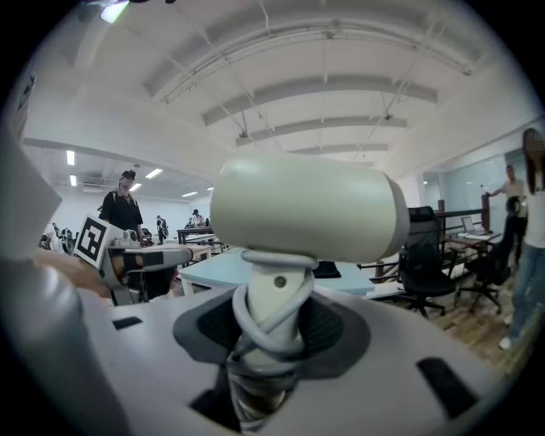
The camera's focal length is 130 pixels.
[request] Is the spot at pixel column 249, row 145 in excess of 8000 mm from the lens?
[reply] no
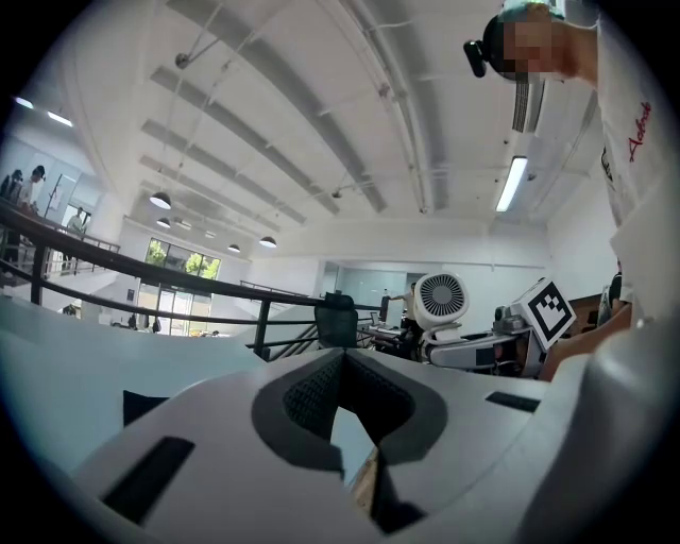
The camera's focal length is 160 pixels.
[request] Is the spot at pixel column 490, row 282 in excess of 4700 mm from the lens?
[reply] no
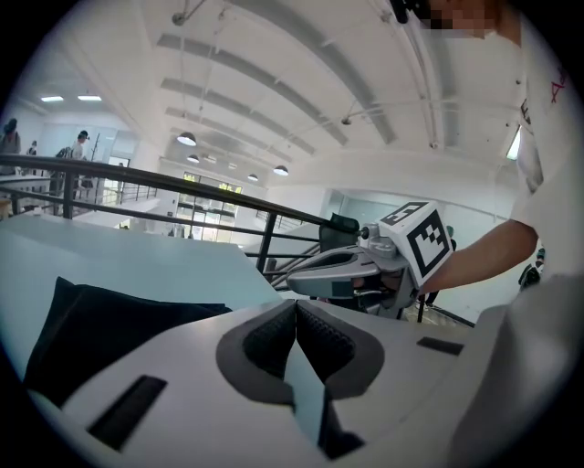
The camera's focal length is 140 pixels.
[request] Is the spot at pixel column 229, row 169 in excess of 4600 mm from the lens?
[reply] yes
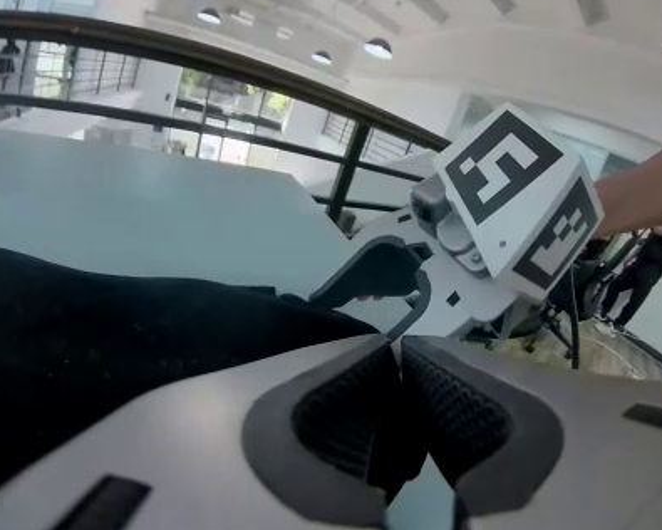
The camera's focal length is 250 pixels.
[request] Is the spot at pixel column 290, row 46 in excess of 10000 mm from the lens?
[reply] no
